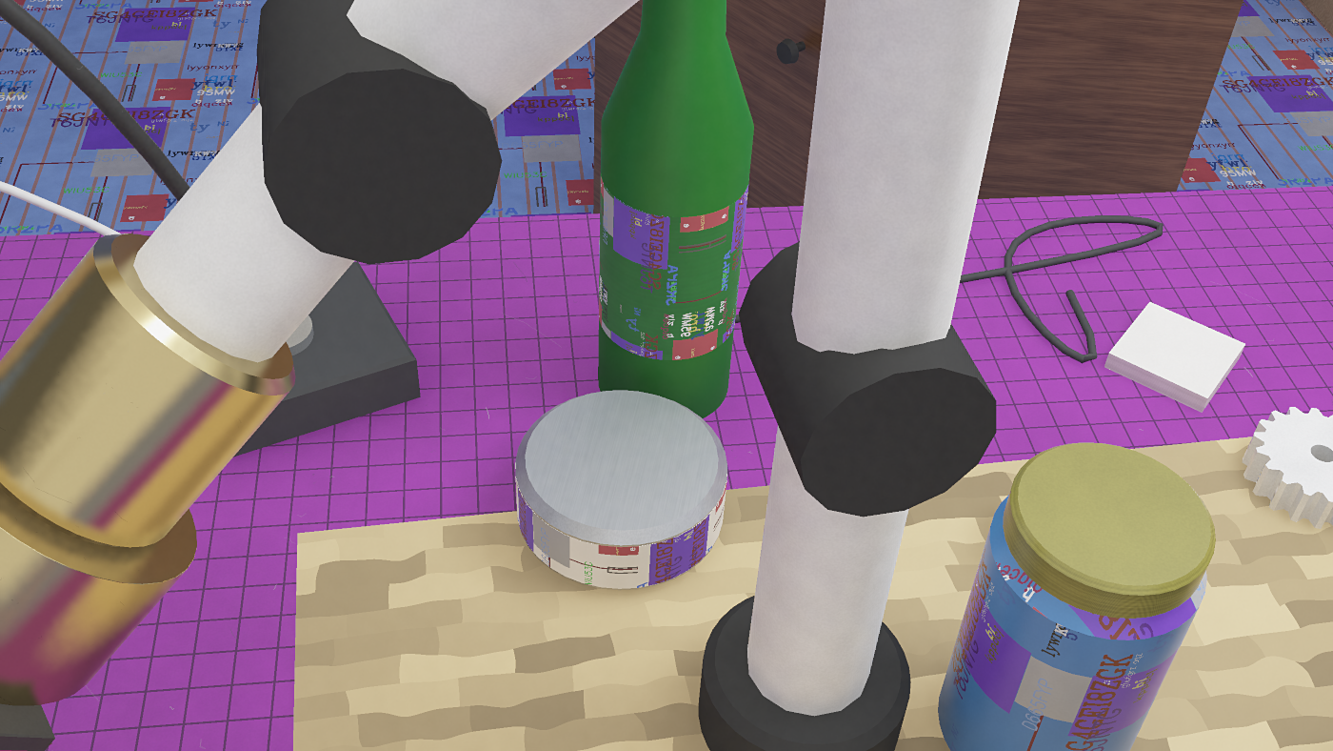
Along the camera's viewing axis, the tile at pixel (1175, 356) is 26.1in out.
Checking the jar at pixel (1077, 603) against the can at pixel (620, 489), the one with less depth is the jar.
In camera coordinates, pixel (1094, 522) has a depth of 17.0in.
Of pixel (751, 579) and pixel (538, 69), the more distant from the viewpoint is pixel (751, 579).
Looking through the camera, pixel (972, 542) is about 23.0in away.
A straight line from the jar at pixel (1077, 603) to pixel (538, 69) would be 8.9in long.
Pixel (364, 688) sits 20.5in from the camera.
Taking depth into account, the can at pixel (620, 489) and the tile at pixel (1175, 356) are 11.2in apart.
